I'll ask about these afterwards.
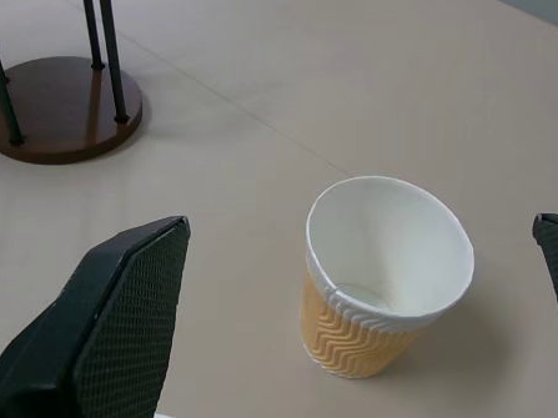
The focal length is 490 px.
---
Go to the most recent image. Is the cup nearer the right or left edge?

right

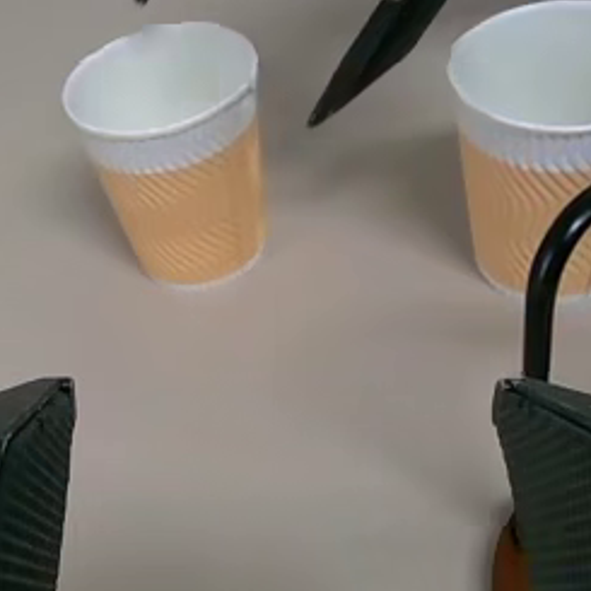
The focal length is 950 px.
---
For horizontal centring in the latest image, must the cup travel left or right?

right

